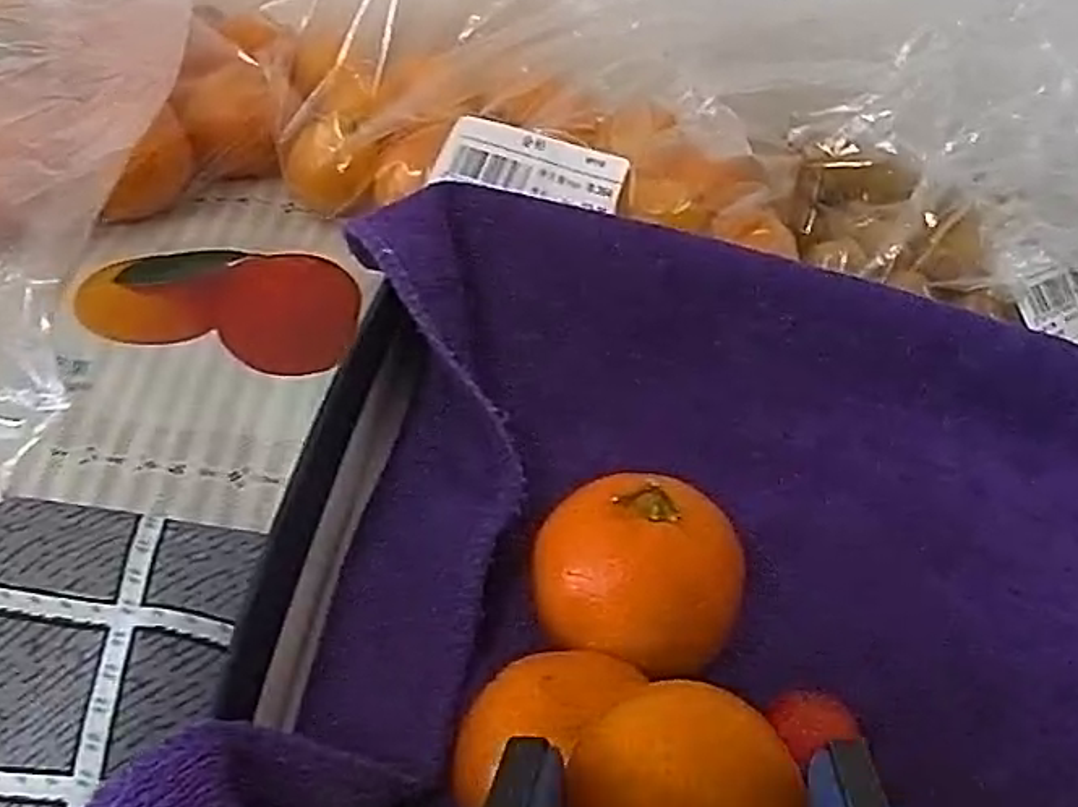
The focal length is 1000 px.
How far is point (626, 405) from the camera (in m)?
0.25
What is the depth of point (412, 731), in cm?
17.4
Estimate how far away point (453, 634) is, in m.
0.19
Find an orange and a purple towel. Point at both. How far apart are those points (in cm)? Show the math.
Orange: pixel (633, 563), depth ≈ 18.3 cm
Purple towel: pixel (1046, 563), depth ≈ 26.2 cm
Difference across the image ≈ 10.9 cm
Depth difference = 26.2 − 18.3 = 7.9 cm
Total distance = √(difference across the image² + depth difference²) = √(10.9² + 7.9²) = 13.5 cm
